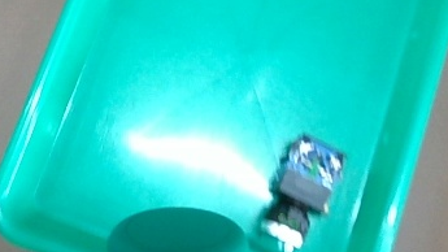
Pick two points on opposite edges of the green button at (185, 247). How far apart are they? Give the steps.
True size ≈ 3.7 cm
Edge pixels: (108, 247), (246, 247)
Apparent size = 246 - 108 = 138 px
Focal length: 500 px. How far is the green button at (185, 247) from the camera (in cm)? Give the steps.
Depth = focal length × true size / apparent size = 500 × 3.7 / 138 = 13.4 cm
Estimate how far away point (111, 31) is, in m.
0.354
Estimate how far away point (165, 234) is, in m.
0.141
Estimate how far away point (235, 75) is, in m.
0.353
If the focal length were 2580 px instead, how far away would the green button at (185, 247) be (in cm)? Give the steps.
Depth = focal length × true size / apparent size = 2580 × 3.7 / 138 = 69.2 cm
